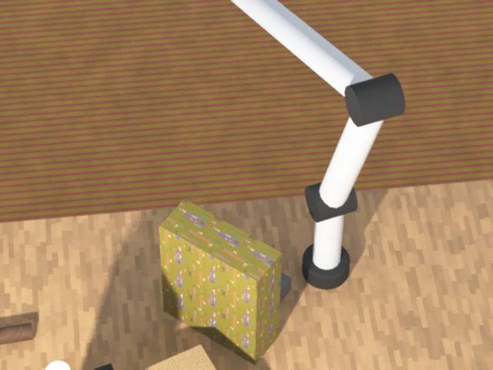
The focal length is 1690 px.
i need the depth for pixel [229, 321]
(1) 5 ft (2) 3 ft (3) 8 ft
3
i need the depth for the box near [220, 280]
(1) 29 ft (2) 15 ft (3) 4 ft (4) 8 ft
4
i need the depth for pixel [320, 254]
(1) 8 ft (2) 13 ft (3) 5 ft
1
